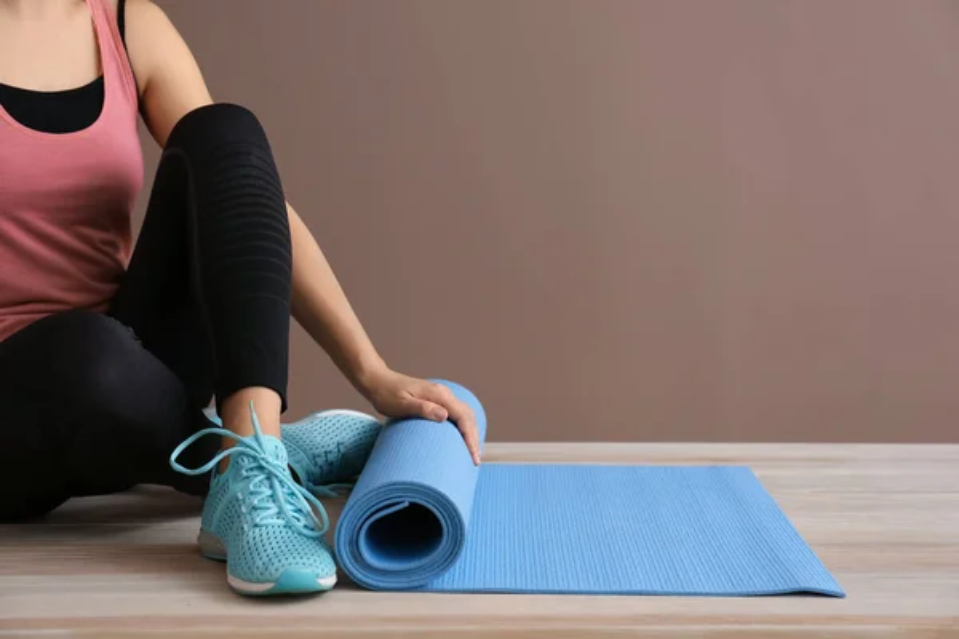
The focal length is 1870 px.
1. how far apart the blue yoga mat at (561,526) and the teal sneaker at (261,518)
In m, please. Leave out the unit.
0.36
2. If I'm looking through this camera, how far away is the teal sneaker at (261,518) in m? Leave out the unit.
1.87
